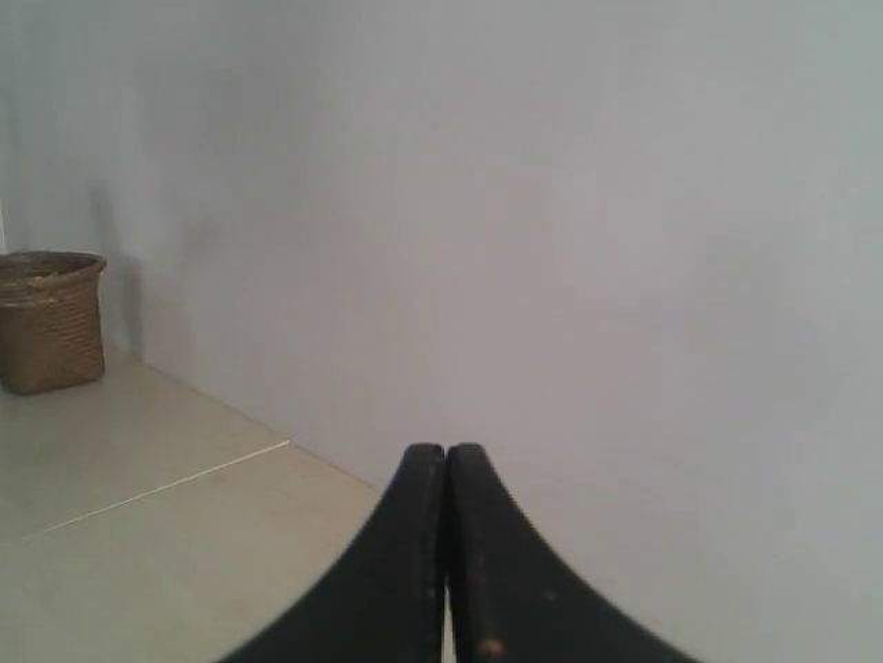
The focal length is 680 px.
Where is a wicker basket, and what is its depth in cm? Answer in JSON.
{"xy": [51, 318], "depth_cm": 104.2}
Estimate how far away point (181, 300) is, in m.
1.03
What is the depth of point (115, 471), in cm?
87.3
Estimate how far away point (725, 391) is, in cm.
51.4
